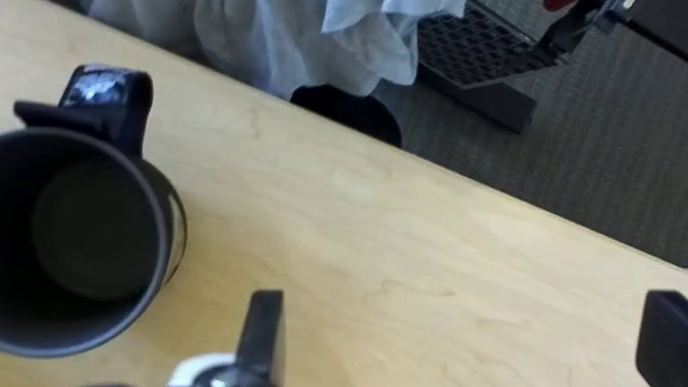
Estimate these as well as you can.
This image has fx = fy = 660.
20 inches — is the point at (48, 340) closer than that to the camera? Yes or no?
yes
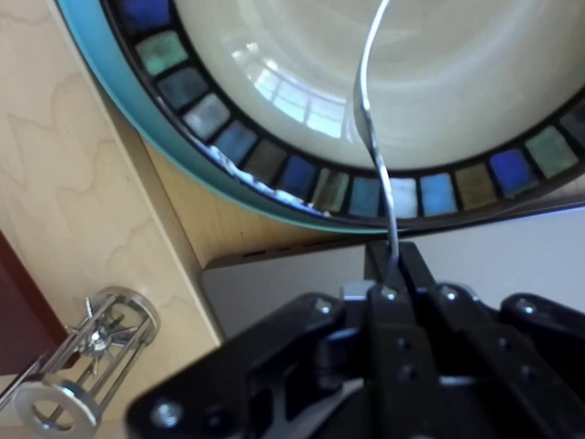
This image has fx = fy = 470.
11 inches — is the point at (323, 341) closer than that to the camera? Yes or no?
yes
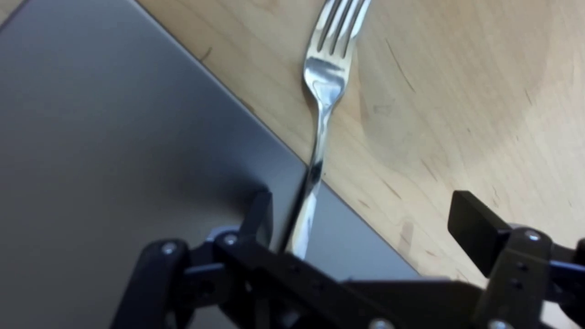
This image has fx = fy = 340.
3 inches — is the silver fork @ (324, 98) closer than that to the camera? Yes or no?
no
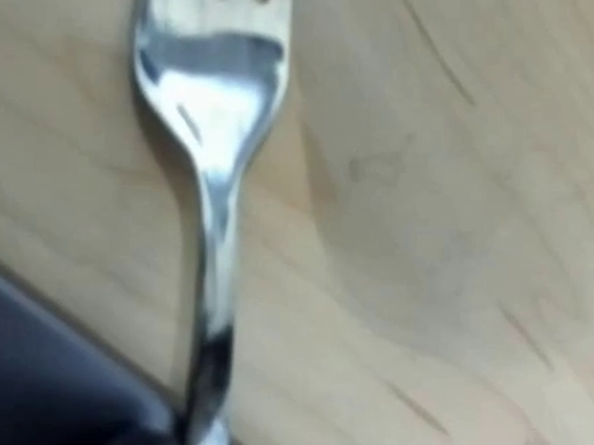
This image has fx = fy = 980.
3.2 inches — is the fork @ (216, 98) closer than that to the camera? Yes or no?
no
